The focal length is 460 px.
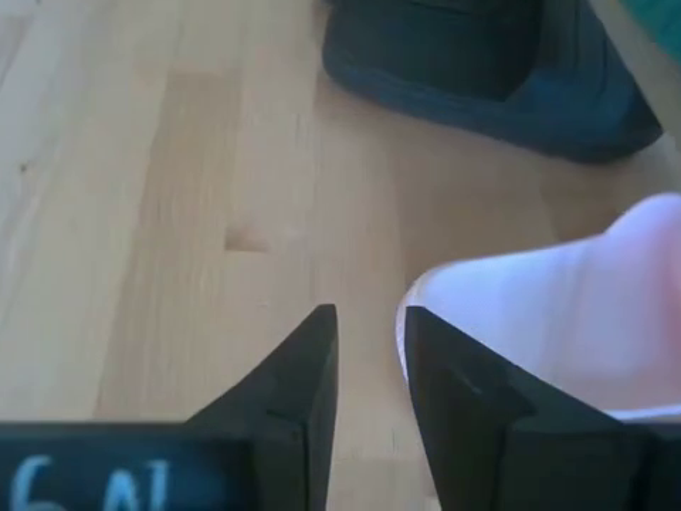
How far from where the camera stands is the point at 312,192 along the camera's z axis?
26.4cm

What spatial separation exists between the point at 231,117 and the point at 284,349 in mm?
235

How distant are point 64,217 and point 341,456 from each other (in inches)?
7.21

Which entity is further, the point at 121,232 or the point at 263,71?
the point at 263,71

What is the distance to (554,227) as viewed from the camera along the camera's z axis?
276mm

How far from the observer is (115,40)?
30.4 cm

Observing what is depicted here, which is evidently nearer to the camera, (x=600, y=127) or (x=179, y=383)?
(x=179, y=383)

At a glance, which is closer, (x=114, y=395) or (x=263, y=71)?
(x=114, y=395)

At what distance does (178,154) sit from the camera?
0.870ft

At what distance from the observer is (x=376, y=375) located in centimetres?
21.7

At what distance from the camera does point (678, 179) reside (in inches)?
12.16

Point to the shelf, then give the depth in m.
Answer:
(619, 312), 0.228 m

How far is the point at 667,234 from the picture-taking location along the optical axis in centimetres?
23.6

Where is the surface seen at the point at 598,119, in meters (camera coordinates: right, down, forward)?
(0.157, -0.082, 0.280)

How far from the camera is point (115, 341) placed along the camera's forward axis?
209 millimetres

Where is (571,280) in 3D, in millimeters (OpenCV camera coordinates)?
(117, 13, 234)

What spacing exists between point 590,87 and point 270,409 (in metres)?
0.290

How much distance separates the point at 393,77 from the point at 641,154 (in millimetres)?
180
